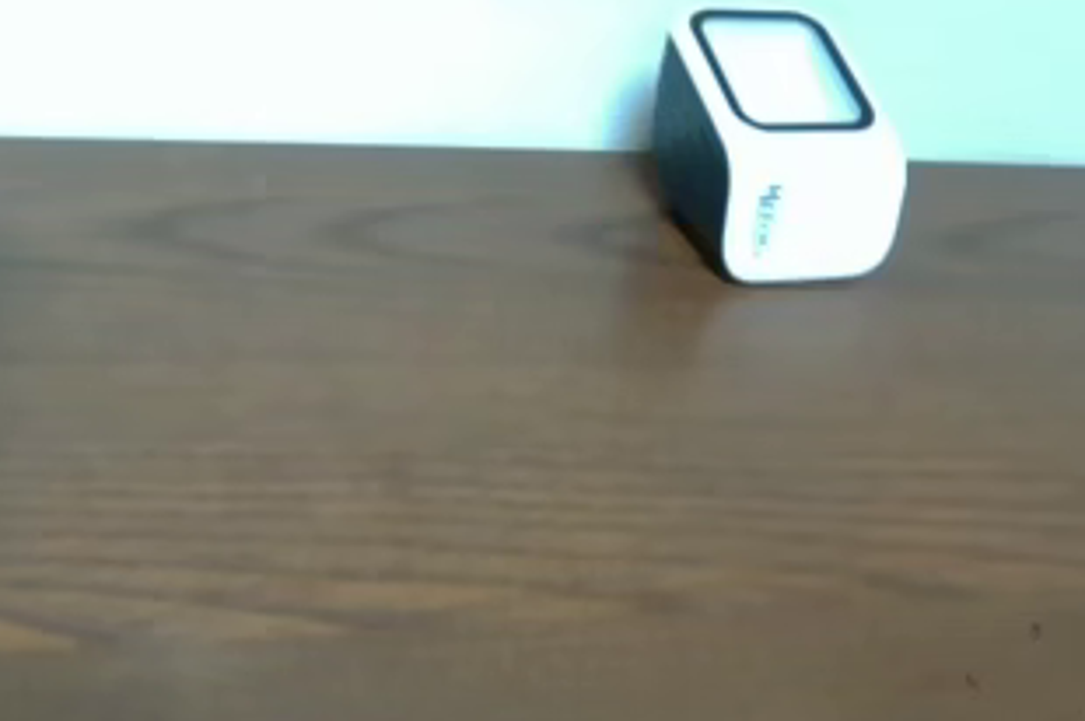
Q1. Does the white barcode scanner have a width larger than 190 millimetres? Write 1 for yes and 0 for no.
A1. 0

